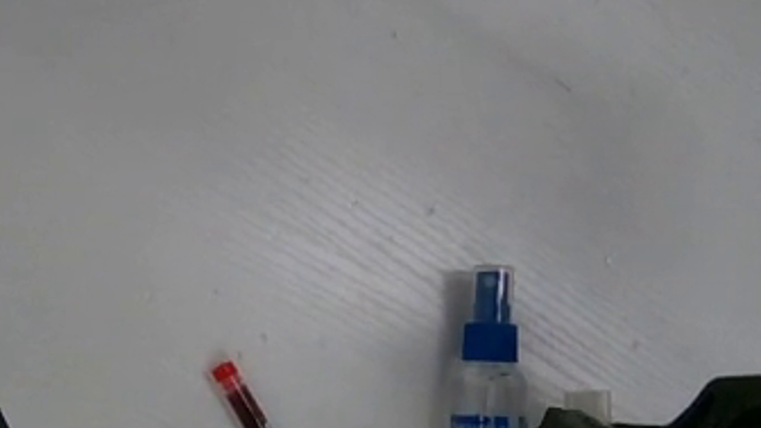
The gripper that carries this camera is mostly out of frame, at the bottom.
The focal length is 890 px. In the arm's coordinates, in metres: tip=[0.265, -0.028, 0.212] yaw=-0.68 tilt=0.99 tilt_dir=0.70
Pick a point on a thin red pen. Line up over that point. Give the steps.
Thin red pen: pixel (227, 379)
Where the gripper would land: (152, 411)
Offset right in the image ≈ 0.028 m
Offset up in the image ≈ 0.013 m
Image right, in the arm's axes = (cos(yaw), sin(yaw)) = (cos(-0.68), sin(-0.68)) = (0.778, -0.629)
Image up, in the arm's axes = (-sin(yaw), cos(yaw)) = (0.629, 0.778)
Move = offset right × image right + offset up × image up = 0.028 × (0.778, -0.629) + 0.013 × (0.629, 0.778) = (0.030, -0.007) m
Target = tip + move = (0.265, -0.028) + (0.030, -0.007) = (0.295, -0.035) m
Length of the move = √(0.030² + (-0.007)²) = 0.031 m
Lined up to begin with (within 0.02 m)? 0.031 ≥ 0.02, so no
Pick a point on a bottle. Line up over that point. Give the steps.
Bottle: pixel (490, 390)
Where the gripper would land: (152, 411)
Offset right in the image ≈ 0.134 m
Offset up in the image ≈ 0.007 m
Image right, in the arm's axes = (cos(yaw), sin(yaw)) = (cos(-0.68), sin(-0.68)) = (0.778, -0.629)
Image up, in the arm's axes = (-sin(yaw), cos(yaw)) = (0.629, 0.778)
Move = offset right × image right + offset up × image up = 0.134 × (0.778, -0.629) + 0.007 × (0.629, 0.778) = (0.109, -0.079) m
Target = tip + move = (0.265, -0.028) + (0.109, -0.079) = (0.374, -0.107) m
Length of the move = √(0.109² + (-0.079)²) = 0.135 m
Lined up to begin with (within 0.02 m)? 0.135 ≥ 0.02, so no
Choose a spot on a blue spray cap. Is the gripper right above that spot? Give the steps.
Blue spray cap: pixel (490, 338)
Where the gripper would land: (152, 411)
Offset right in the image ≈ 0.134 m
Offset up in the image ≈ 0.029 m
Image right, in the arm's axes = (cos(yaw), sin(yaw)) = (cos(-0.68), sin(-0.68)) = (0.778, -0.629)
Image up, in the arm's axes = (-sin(yaw), cos(yaw)) = (0.629, 0.778)
Move = offset right × image right + offset up × image up = 0.134 × (0.778, -0.629) + 0.029 × (0.629, 0.778) = (0.122, -0.062) m
Target = tip + move = (0.265, -0.028) + (0.122, -0.062) = (0.387, -0.090) m
Length of the move = √(0.122² + (-0.062)²) = 0.137 m
Lined up (within 0.02 m)? 0.137 ≥ 0.02, so no
